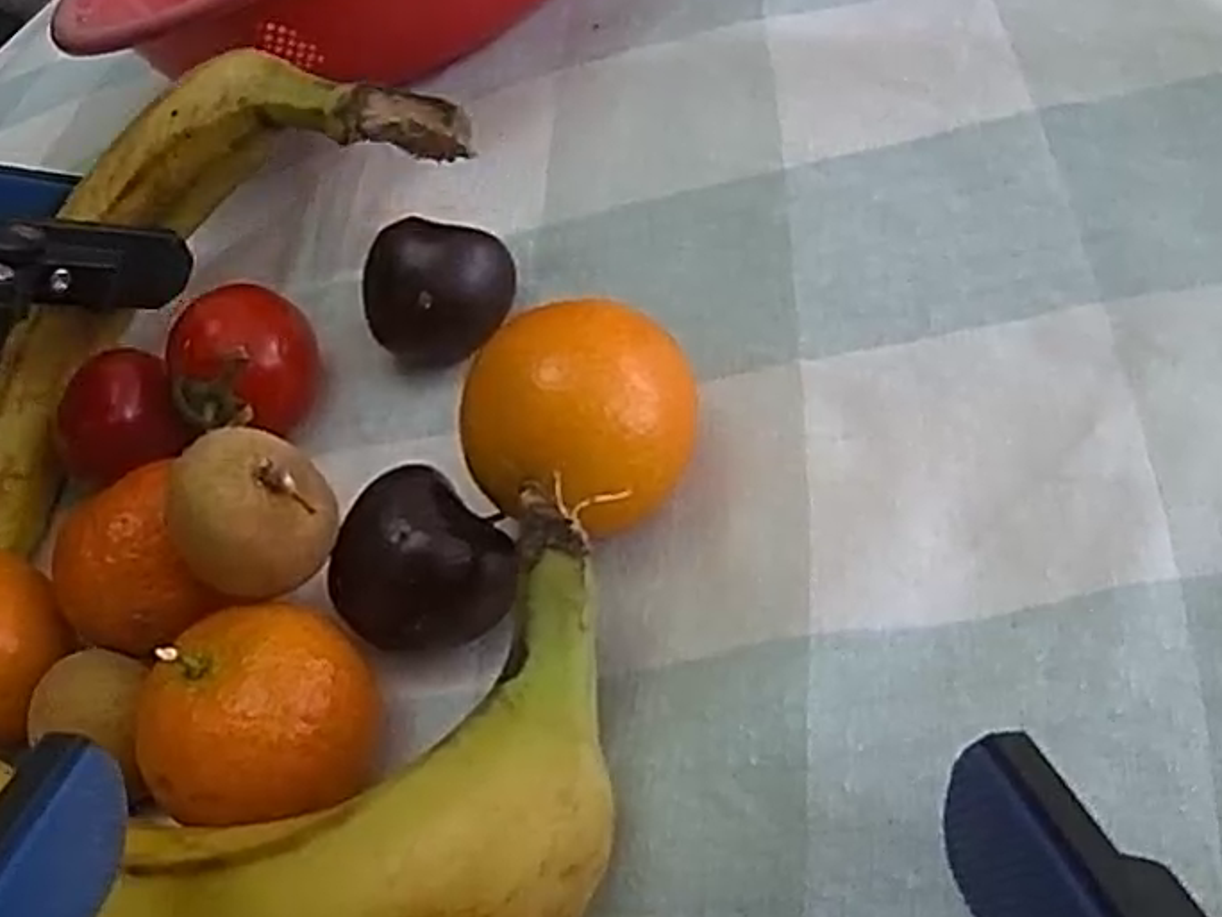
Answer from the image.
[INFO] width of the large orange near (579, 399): 3 cm
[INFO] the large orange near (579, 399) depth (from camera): 16 cm
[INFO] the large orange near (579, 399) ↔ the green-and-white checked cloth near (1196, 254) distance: 11 cm
